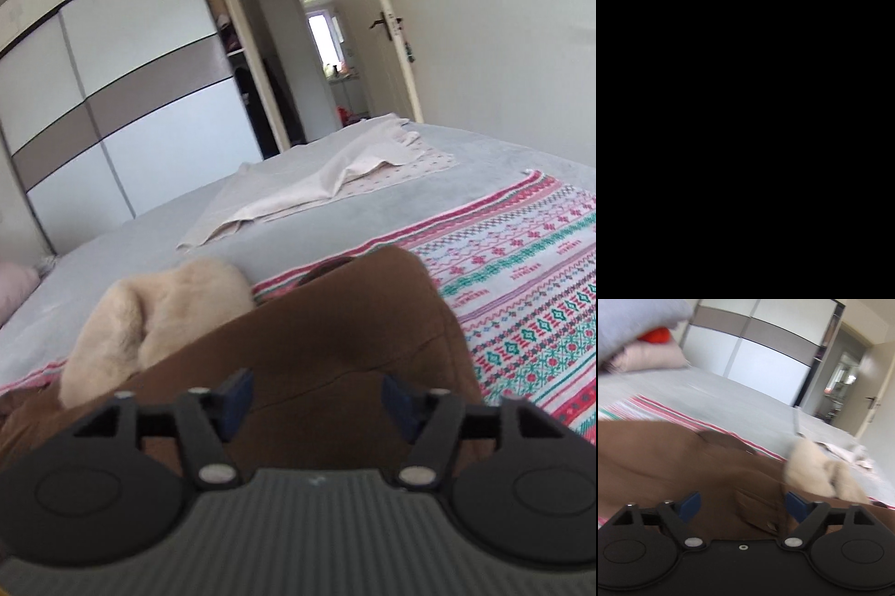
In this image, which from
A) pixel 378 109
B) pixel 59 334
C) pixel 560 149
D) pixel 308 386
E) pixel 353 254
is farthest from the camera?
pixel 378 109

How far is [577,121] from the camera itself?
750 mm

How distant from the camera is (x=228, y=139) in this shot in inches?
69.03

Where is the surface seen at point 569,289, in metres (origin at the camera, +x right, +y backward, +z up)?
(0.230, -0.224, 0.007)

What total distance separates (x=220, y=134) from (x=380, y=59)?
1068 millimetres

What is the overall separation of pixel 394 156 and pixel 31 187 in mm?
2318

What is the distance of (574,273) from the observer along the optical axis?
0.771 ft

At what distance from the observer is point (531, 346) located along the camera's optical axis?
7.88 inches

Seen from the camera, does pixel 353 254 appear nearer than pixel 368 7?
Yes

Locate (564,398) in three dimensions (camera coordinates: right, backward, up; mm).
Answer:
(166, -158, -64)

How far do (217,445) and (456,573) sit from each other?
53 millimetres

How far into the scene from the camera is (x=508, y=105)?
104.7cm

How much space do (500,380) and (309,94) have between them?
3.659 meters

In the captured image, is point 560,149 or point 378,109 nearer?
point 560,149

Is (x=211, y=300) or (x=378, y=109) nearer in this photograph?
(x=211, y=300)

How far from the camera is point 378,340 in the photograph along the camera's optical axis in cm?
20.8

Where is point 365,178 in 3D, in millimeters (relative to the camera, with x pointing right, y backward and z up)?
(124, -600, 223)

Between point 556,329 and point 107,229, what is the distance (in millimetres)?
2278

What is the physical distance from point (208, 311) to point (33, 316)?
78.2 centimetres

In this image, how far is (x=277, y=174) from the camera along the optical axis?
854 mm

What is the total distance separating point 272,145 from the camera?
6.048 ft

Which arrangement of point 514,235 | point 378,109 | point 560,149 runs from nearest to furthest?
point 514,235, point 560,149, point 378,109

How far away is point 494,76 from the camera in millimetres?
1020
